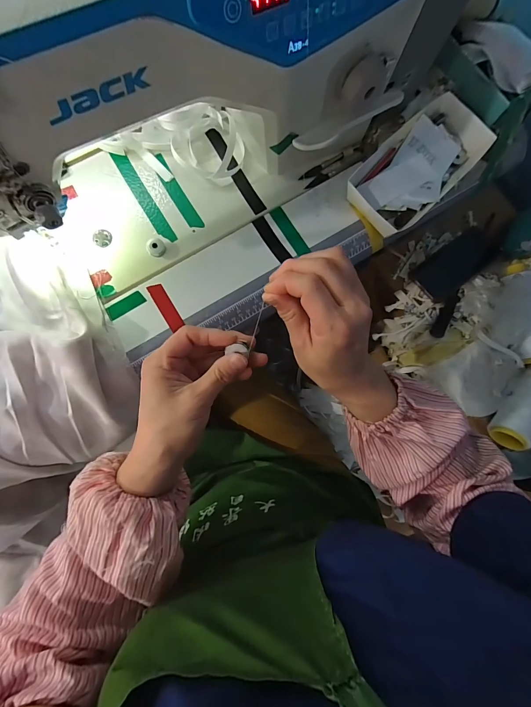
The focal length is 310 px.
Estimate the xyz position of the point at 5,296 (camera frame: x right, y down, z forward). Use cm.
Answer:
(-30.1, -6.6, 36.4)

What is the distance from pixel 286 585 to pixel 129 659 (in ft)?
0.369

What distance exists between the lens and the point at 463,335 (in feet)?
1.919

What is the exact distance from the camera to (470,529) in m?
0.281

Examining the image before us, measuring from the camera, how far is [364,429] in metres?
0.298

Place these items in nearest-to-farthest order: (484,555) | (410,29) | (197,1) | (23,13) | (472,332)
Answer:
1. (23,13)
2. (197,1)
3. (484,555)
4. (410,29)
5. (472,332)

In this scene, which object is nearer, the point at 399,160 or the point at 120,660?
the point at 120,660

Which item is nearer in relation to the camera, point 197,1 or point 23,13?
point 23,13

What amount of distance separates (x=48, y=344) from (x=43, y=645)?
0.822 ft

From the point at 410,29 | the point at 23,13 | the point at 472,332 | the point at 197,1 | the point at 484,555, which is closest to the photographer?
the point at 23,13

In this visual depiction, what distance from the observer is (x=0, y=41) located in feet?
0.575

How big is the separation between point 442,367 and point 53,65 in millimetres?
645

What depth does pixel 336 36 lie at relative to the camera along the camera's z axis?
0.253 meters

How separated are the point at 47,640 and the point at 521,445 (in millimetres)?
661

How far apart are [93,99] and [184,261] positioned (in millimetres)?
184

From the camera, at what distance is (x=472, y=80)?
1.333 feet

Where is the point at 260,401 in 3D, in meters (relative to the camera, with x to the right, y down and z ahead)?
(-0.009, 0.084, 0.551)

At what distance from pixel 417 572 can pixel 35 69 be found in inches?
16.33

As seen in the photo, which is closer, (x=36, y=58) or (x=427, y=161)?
(x=36, y=58)

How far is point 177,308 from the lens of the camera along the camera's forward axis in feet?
1.245

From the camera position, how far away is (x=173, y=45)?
21.4 centimetres

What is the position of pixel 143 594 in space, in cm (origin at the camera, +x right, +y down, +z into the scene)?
(-9.5, 18.7, 24.5)

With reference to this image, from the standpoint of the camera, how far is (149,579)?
24.2cm
